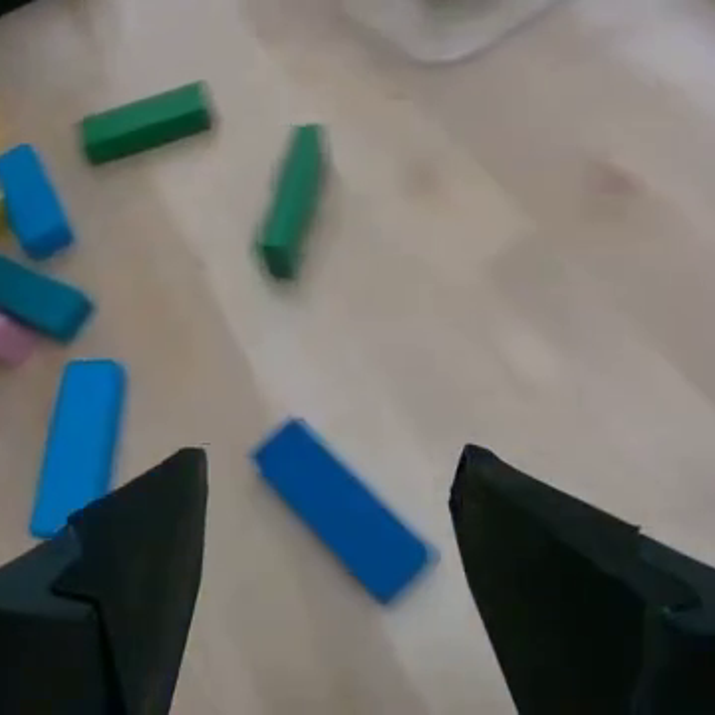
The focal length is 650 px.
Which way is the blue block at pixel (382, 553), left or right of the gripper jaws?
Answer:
right
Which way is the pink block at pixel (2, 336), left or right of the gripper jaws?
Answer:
left
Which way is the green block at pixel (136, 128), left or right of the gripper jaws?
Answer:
left
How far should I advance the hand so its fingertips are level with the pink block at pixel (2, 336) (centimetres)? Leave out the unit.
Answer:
18.1
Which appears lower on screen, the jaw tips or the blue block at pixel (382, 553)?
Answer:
the blue block at pixel (382, 553)
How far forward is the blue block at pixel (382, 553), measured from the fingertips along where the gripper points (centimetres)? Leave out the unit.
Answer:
8.4
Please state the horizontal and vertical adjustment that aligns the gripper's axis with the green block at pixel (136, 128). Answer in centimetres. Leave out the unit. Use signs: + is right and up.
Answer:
(-8.8, 5.2)
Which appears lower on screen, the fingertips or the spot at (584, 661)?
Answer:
the spot at (584, 661)
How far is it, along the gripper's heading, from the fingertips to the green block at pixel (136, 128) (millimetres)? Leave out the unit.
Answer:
279
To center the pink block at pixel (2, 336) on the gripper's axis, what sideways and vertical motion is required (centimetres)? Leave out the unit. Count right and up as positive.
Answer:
(-13.5, -3.6)
